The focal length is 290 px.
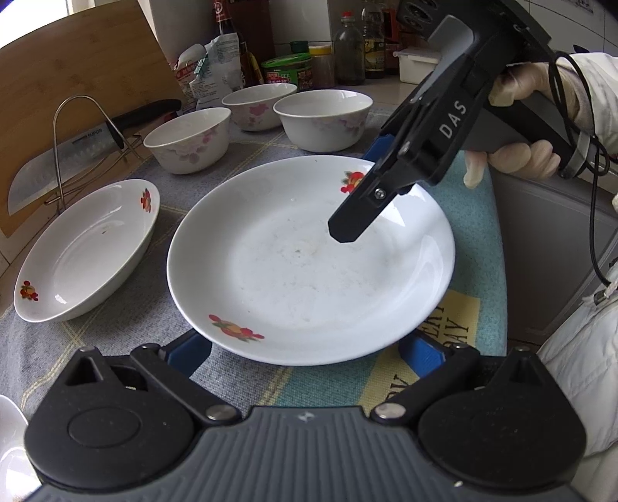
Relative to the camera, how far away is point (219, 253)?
196 mm

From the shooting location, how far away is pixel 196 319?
13.6cm

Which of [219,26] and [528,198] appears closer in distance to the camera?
[219,26]

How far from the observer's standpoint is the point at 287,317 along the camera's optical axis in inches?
6.39

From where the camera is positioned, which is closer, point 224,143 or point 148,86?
point 224,143

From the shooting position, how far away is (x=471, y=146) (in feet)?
0.470

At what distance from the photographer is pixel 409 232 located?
189 millimetres

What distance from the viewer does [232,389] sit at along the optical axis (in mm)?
139

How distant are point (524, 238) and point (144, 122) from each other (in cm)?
77.7

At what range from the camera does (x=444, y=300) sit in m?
0.163

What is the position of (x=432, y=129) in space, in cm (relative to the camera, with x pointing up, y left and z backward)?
(5.1, -5.0, -9.7)

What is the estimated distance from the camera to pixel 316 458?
0.046 meters

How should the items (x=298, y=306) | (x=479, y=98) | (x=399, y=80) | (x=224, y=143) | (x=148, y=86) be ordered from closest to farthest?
(x=479, y=98), (x=298, y=306), (x=224, y=143), (x=148, y=86), (x=399, y=80)

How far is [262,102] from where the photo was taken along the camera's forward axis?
322 millimetres

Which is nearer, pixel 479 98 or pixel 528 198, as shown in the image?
pixel 479 98

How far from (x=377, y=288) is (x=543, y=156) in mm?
146

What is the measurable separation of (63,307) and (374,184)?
259 millimetres

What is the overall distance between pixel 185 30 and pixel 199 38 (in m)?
0.039

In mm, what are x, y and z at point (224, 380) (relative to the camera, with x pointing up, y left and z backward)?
(-66, 44, -143)

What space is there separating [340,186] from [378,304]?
0.112m

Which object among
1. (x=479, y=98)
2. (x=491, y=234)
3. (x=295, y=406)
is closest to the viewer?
(x=479, y=98)

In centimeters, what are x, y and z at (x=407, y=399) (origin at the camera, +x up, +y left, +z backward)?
(-3.5, -2.6, -6.4)

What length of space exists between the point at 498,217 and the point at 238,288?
0.727 feet
